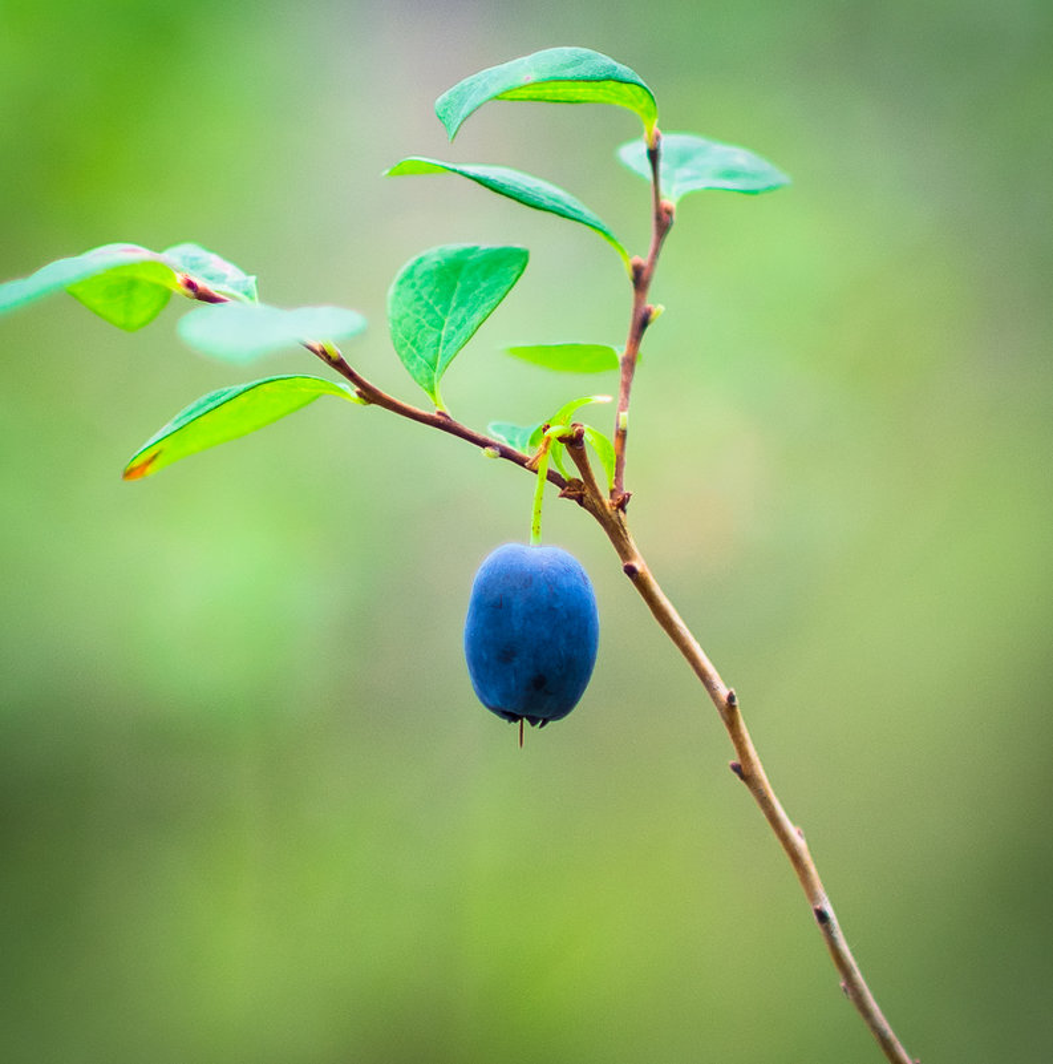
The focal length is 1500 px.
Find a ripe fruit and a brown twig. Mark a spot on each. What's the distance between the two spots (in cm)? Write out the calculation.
Ripe fruit: at (531, 632), depth ~ 9.5 cm
Brown twig: at (638, 318), depth ~ 9.4 cm
Offset across the image ~ 2.1 cm
Depth offset = 9.5 - 9.4 = 0.1 cm
Straight-line distance = sqrt(offset across the image**2 + depth offset**2) = sqrt(2.1**2 + 0.1**2) = 2.1 cm
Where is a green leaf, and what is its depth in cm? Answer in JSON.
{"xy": [515, 190], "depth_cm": 9.1}
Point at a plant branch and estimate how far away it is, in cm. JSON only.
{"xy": [393, 403], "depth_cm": 8.9}
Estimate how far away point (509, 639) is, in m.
0.096
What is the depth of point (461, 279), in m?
0.095
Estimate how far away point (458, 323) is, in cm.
9.5
